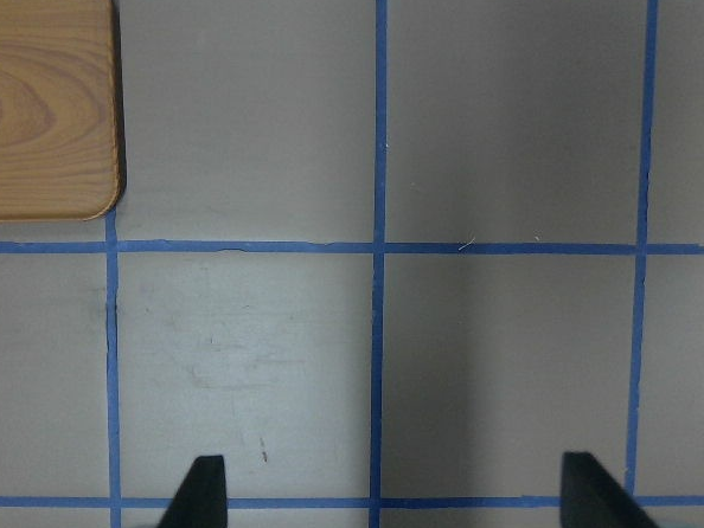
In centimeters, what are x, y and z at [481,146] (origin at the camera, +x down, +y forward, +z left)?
(-10.7, 49.7, -11.7)

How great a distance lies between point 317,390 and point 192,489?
1.267 ft

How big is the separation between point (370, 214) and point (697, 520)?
1.410 feet

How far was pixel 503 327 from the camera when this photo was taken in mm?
507

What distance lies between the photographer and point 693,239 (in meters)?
0.507

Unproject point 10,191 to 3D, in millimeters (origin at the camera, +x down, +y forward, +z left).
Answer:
(-65, 485, 304)

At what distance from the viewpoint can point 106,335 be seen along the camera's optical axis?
0.498m

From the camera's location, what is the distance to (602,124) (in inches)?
19.62

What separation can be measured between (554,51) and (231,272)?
0.352m

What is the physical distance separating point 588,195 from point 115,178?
0.425 meters

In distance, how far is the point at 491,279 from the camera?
1.654 feet

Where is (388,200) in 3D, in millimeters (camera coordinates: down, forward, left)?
(-58, 498, -33)

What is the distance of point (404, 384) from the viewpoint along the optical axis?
1.666ft

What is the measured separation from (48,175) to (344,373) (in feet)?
1.047

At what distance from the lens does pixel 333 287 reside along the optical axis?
0.501m

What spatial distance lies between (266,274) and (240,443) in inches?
6.29

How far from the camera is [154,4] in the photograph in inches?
18.96

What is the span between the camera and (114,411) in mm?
503
